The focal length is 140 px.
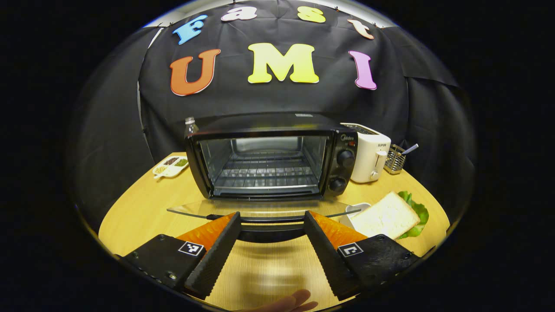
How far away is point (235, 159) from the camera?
1.402ft

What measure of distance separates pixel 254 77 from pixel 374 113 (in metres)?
0.66

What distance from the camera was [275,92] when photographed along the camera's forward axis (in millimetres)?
554

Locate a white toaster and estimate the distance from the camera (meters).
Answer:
(368,158), 0.306 meters

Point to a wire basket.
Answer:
(393,159)

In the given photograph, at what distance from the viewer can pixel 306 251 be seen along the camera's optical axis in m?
0.19

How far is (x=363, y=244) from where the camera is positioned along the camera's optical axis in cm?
6.3

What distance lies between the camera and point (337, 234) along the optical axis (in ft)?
0.30

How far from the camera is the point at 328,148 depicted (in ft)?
0.78

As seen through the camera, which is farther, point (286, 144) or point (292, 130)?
point (286, 144)

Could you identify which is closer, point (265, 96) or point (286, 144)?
point (286, 144)

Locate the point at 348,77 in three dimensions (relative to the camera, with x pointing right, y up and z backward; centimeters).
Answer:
(36.4, 46.4, -50.4)

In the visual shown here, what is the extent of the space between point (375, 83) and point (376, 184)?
2.071 feet

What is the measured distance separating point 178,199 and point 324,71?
2.695 ft

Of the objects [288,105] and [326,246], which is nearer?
[326,246]

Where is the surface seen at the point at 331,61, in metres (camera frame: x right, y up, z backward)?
(0.281, 0.556, -0.482)

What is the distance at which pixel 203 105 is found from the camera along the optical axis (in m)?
0.55

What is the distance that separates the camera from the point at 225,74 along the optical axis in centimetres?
50.6

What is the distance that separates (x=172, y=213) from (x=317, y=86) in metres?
0.77

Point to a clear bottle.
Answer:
[189,126]
